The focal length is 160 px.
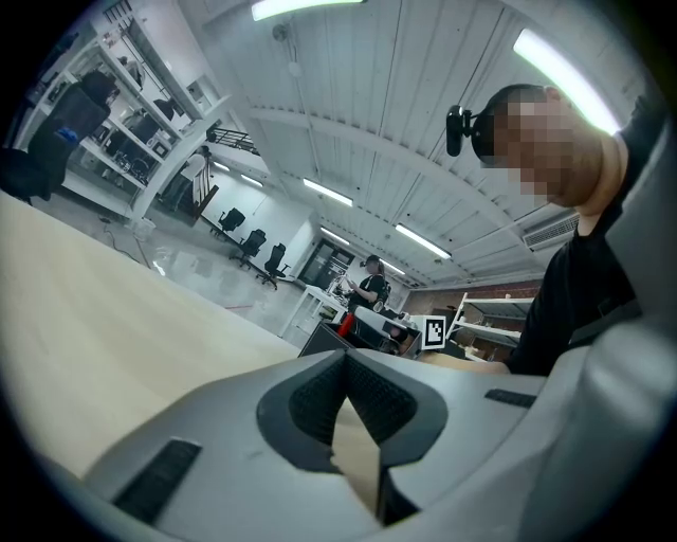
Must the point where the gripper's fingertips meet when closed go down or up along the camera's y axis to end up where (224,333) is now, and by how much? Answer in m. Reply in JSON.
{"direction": "down", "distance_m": 0.080}

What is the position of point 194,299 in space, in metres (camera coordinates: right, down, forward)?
(-0.350, 0.074, 0.299)

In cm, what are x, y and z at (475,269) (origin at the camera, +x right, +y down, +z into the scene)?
(316.9, 2.9, 314.4)

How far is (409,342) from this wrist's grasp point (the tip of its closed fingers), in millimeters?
219

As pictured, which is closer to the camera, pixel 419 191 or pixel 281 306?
pixel 419 191

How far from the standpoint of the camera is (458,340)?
2.459 m

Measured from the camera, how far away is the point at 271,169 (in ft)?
11.960

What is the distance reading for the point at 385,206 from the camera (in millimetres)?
3214

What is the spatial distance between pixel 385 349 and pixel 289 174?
489.3cm

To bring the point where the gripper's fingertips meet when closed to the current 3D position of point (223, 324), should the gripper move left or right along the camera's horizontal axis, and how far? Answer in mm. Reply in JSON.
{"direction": "left", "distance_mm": 267}

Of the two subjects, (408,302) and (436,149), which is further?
(408,302)

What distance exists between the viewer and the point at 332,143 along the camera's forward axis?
229.2cm

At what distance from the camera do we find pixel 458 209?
6.814ft

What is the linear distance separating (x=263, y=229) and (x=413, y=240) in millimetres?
4184

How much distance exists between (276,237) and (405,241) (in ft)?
11.891

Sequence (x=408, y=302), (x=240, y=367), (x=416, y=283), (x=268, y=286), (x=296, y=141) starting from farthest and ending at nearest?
(x=408, y=302) → (x=416, y=283) → (x=268, y=286) → (x=296, y=141) → (x=240, y=367)

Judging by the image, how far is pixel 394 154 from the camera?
1746 millimetres

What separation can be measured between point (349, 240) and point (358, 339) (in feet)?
15.895

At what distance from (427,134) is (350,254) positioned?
3.910m

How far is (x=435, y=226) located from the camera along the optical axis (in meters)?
2.795

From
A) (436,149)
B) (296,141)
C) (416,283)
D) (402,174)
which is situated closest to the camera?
(436,149)

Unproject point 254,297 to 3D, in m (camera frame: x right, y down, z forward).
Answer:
(-1.687, 0.579, 2.861)

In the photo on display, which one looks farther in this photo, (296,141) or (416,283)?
(416,283)

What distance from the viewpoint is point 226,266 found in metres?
3.270

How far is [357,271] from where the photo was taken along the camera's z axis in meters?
5.062

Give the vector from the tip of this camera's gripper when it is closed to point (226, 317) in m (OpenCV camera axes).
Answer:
(-0.286, 0.065, 0.222)

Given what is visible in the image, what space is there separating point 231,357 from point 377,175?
2.993 m
